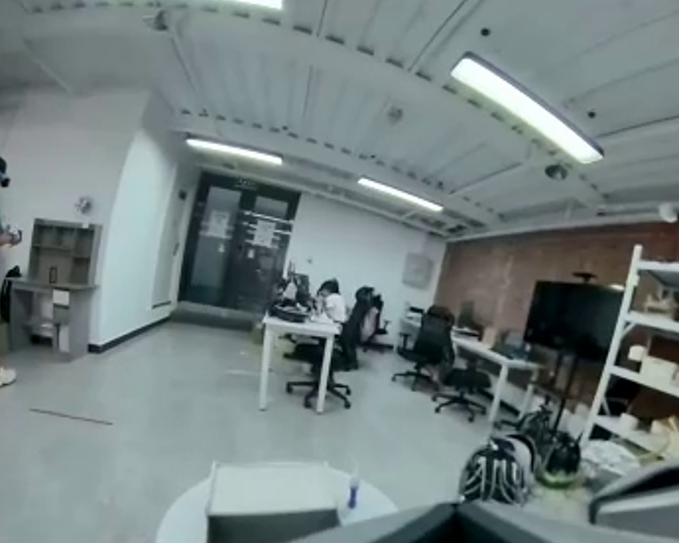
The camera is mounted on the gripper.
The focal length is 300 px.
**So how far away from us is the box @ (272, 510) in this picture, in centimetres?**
The box @ (272, 510) has a depth from the camera of 45.8 centimetres.

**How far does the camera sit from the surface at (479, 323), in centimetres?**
Along the camera's viewing axis, the surface at (479, 323) is 425.2 centimetres out.

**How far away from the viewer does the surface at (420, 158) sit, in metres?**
Looking through the camera, the surface at (420, 158) is about 3.765 metres away.

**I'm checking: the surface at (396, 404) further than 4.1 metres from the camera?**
No.

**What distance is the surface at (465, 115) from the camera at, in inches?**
Measured from the camera, the surface at (465, 115) is 95.2 inches away.

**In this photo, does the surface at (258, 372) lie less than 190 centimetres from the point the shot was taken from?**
No.

